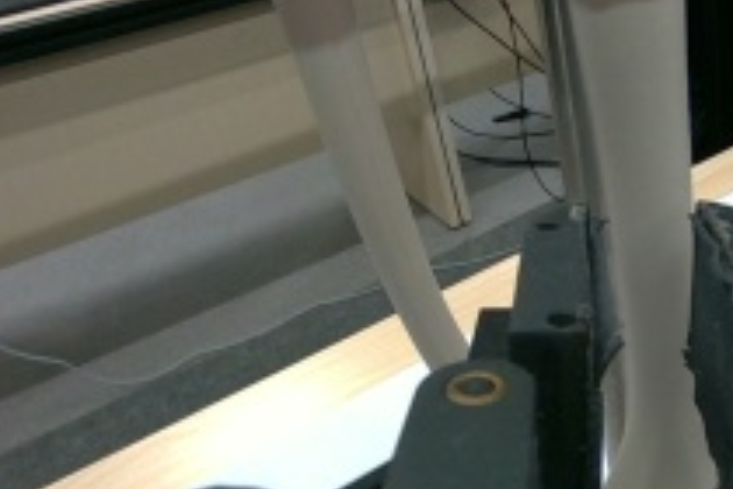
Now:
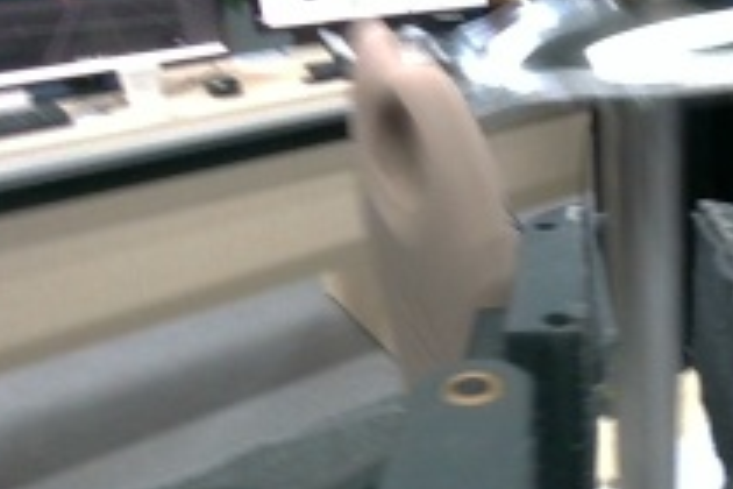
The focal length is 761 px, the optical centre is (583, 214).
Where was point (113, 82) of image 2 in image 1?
out of view
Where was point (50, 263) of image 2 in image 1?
[94, 135]
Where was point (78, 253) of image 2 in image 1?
[119, 124]
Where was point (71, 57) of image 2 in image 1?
out of view
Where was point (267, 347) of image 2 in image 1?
[318, 220]
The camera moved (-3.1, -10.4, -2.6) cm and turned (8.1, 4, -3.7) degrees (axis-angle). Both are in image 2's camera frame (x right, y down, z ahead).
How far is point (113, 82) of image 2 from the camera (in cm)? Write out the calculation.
Match in image 1: out of view, so can't triangulate
Estimated depth ≈ 167.5 cm
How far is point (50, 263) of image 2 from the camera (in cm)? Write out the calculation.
Match in image 1: (94, 135)
Lens distortion: small
Corrected for the turn = (94, 135) rotated by (-8.1, -4, 3.7) degrees = (23, 207)
Disparity in y = 207 - 263 = -56 px
Pixels from centre = 207 - 214 = -7 px
Depth = (focal length × move down - pixels from centre × move ahead) / disparity = (761 × (-10.4) - (-7) × (-2.6)) / (-56) = (-7914.4 - 18.2) / (-56) = -7932.6 / (-56) = 141.7 cm
